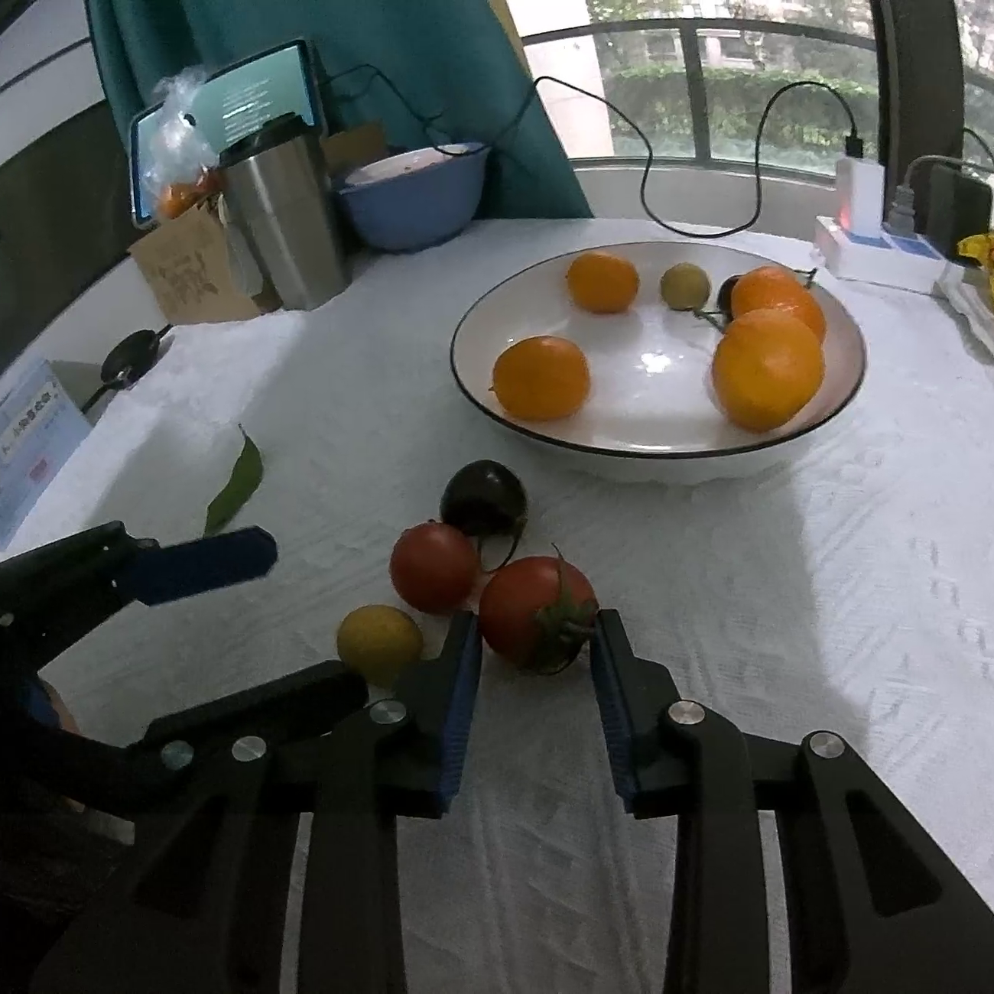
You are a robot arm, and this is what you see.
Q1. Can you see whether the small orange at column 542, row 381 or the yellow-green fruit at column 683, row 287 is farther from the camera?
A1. the yellow-green fruit

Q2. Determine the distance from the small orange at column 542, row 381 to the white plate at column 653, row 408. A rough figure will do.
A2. 2 inches

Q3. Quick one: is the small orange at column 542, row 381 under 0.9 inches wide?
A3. no

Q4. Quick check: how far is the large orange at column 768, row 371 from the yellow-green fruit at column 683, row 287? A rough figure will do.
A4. 4 inches

